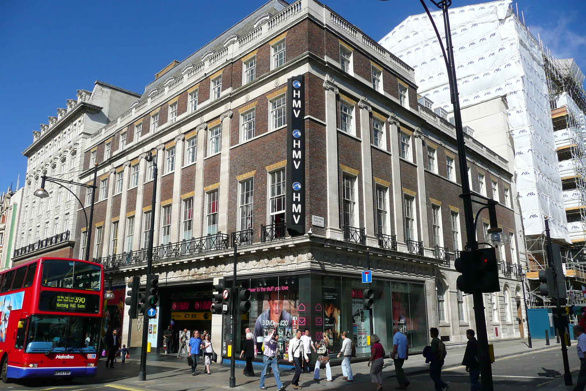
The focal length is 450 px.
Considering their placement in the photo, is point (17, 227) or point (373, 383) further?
point (17, 227)

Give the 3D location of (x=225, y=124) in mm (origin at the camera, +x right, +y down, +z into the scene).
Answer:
(-3792, -3967, 25266)

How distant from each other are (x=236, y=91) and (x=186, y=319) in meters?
13.6

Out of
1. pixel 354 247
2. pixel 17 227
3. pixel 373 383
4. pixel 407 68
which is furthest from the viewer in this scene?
pixel 17 227

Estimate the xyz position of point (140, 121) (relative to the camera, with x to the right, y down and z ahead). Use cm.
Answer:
(-1160, -559, 3416)

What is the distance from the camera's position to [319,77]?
863 inches

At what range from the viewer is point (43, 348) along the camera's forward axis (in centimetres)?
1533

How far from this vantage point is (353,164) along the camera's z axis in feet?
74.6

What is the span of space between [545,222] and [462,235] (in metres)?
13.0

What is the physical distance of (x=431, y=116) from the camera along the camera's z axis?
31.6 m

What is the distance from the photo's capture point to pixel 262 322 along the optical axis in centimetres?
2042

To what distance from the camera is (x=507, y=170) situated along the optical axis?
41.5 meters

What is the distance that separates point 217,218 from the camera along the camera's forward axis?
80.3ft

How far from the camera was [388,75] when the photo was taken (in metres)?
27.4

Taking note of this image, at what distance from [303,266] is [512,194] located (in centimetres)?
3069

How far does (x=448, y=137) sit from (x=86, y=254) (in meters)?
25.1

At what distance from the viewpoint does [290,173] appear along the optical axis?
20.0m

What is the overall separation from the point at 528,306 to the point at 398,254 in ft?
72.3

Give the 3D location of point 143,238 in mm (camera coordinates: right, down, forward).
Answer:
(-10084, 2888, 30344)

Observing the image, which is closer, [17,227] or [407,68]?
[407,68]

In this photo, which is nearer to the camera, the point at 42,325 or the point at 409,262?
the point at 42,325

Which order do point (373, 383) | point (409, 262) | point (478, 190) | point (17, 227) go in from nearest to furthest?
point (373, 383) < point (409, 262) < point (478, 190) < point (17, 227)

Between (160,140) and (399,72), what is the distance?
1644 cm
